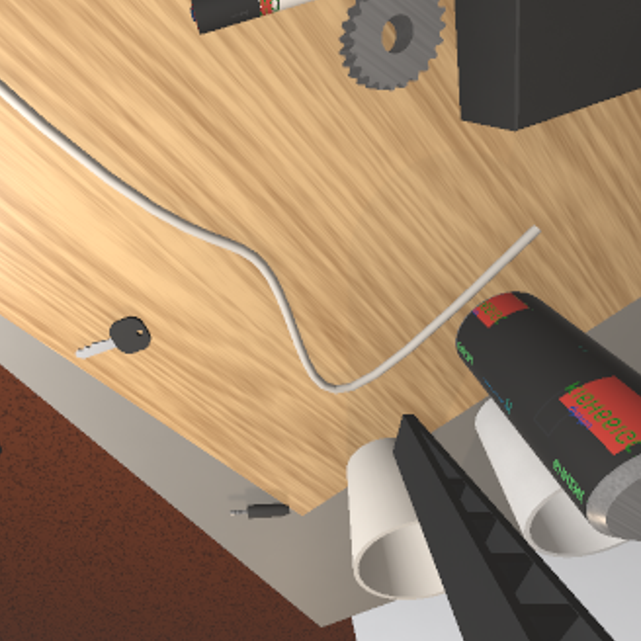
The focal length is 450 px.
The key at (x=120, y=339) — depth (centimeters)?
Around 25.5 centimeters

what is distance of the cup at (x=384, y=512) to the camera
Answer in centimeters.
Around 26.2 centimeters

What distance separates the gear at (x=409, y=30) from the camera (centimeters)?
Around 20.4 centimeters

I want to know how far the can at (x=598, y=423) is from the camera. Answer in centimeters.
Around 19.0 centimeters

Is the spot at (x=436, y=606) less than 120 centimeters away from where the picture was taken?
Yep

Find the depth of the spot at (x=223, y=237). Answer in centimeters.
Around 24.0 centimeters

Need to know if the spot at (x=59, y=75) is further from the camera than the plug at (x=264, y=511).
Nope

